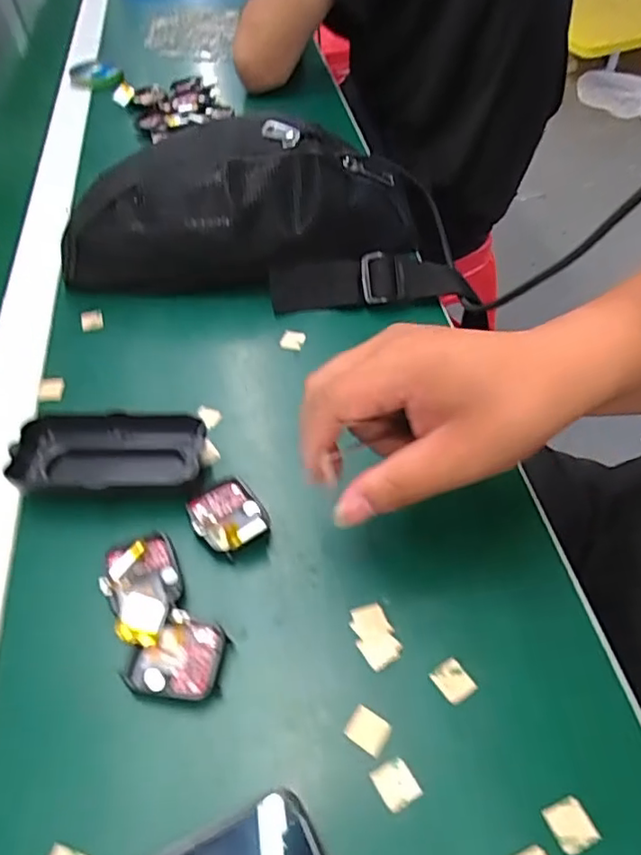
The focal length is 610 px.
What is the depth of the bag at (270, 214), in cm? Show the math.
Edges: (61, 244), (475, 293)
True size ≈ 32.6 cm
Size in the image = √((475 − 61)² + (293 − 244)²) = 417 px
Distance from the camera = focal length × true size / size in the image = 610 × 32.6 / 417 = 47.7 cm
